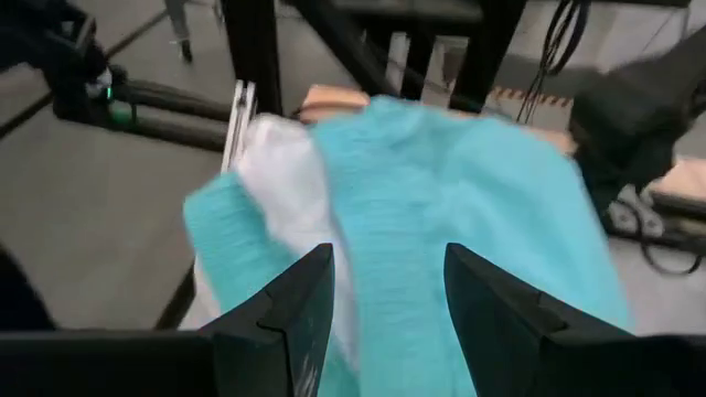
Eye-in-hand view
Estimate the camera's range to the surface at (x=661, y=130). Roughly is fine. 11 inches.
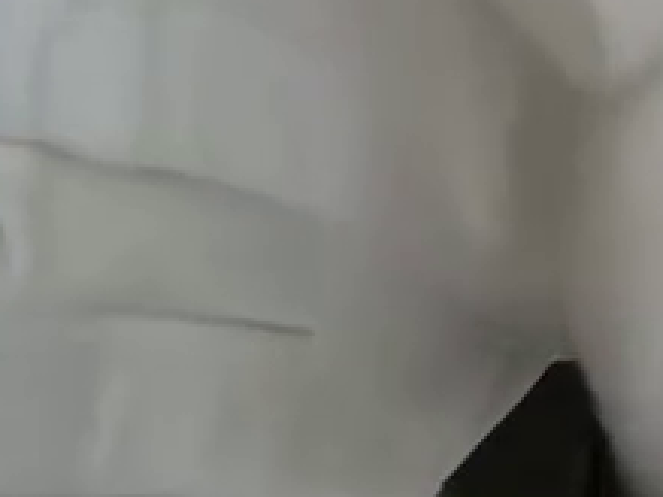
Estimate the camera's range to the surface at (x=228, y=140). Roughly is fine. 5 inches.
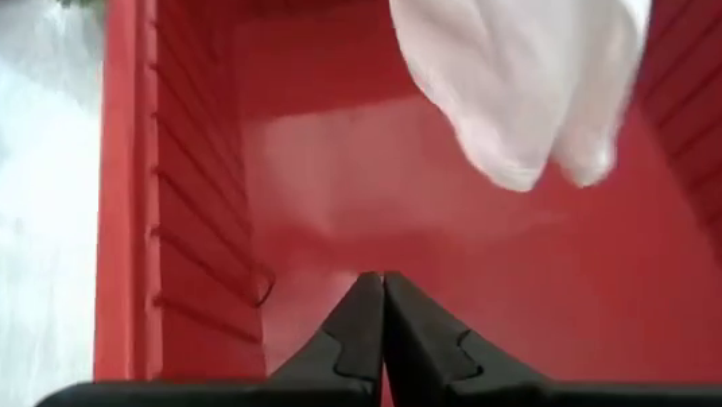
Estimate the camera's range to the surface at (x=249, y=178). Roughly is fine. 15 inches.
